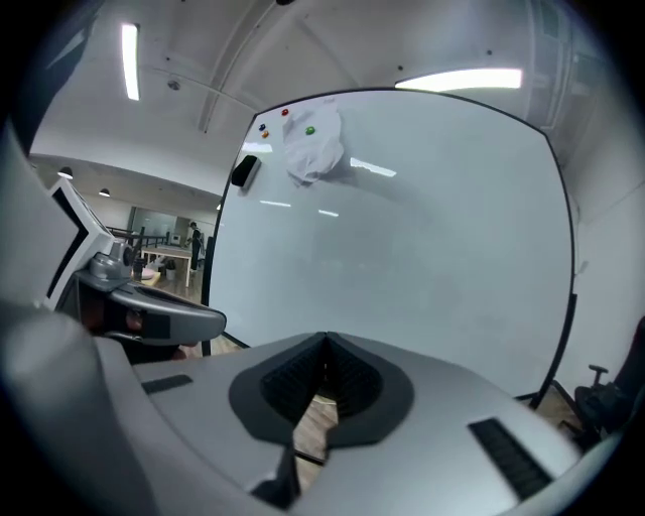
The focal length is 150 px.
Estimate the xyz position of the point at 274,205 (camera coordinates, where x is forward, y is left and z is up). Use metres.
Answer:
(0.408, 0.143, 0.147)

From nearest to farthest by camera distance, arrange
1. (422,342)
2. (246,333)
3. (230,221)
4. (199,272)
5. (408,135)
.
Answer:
(422,342), (408,135), (246,333), (230,221), (199,272)

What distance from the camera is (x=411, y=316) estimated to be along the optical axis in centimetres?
27.7

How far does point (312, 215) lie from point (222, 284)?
0.384 meters

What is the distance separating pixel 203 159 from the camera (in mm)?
2194

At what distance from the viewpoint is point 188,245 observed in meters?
3.366

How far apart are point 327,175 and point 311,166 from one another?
53 millimetres

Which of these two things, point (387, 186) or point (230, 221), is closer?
point (387, 186)

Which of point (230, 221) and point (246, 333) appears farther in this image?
point (230, 221)

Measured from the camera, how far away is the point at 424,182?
28.7cm

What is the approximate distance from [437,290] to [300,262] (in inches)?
12.18

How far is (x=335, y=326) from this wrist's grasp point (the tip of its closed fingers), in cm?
24.4

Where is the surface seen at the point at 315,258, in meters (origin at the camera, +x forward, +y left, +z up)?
(0.355, 0.022, -0.004)

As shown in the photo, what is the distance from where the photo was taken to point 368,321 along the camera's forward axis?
305mm

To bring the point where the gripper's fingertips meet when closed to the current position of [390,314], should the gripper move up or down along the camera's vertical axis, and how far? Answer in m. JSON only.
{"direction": "down", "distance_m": 0.068}

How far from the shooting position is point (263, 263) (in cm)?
40.2

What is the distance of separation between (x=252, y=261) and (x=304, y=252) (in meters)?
0.171

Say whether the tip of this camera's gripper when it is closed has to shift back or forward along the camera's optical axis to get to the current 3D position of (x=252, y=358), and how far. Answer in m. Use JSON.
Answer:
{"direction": "back", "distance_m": 0.045}

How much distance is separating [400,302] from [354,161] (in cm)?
34.7

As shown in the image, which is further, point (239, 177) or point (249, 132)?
point (249, 132)

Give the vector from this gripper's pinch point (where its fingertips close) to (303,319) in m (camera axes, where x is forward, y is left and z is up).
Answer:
(0.245, 0.045, -0.100)

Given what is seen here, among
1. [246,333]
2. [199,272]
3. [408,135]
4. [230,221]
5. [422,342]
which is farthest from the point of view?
[199,272]

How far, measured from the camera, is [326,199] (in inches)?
14.14

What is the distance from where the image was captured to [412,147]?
11.74 inches

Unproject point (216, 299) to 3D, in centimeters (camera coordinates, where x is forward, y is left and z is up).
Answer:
(46.2, 38.4, -15.2)

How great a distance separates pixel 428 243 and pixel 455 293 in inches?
4.67

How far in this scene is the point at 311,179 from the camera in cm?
37.4
